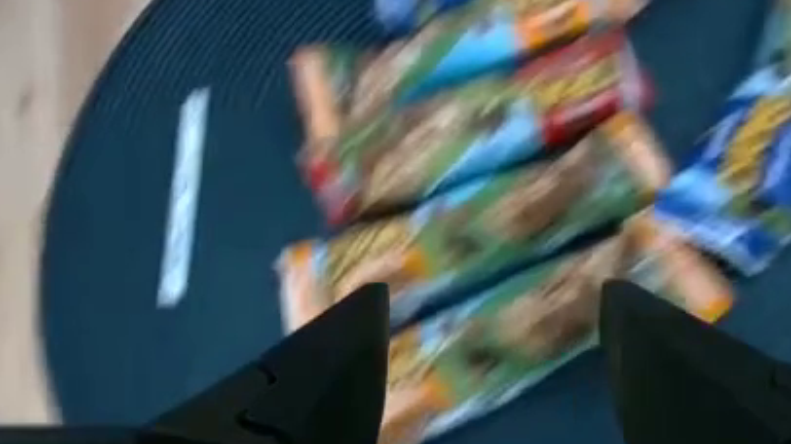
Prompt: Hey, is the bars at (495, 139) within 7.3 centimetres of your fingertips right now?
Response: no

